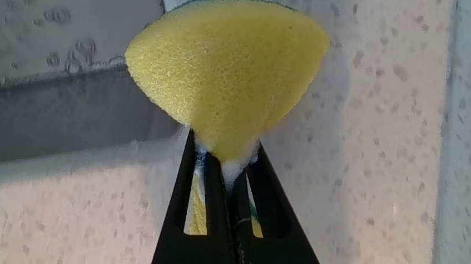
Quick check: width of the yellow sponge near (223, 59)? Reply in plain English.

Side to side, the width of the yellow sponge near (223, 59) is about 4.3cm.

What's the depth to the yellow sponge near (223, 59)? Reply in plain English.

The yellow sponge near (223, 59) sits 9.7cm from the camera.

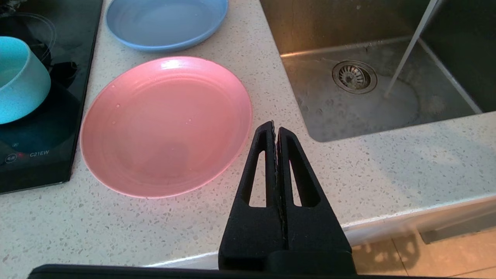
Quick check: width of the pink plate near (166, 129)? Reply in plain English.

Side to side, the width of the pink plate near (166, 129) is about 19.8cm.

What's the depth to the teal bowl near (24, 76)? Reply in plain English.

The teal bowl near (24, 76) sits 29.1cm from the camera.

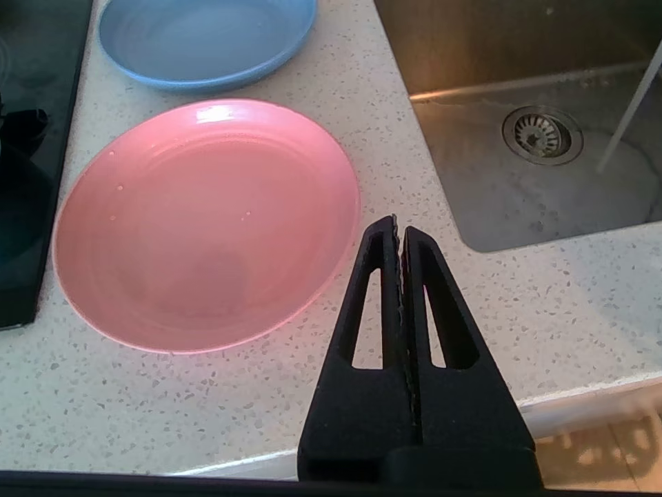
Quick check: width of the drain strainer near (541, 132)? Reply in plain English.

Side to side, the width of the drain strainer near (541, 132) is about 11.7cm.

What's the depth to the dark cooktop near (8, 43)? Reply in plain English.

The dark cooktop near (8, 43) sits 42.5cm from the camera.

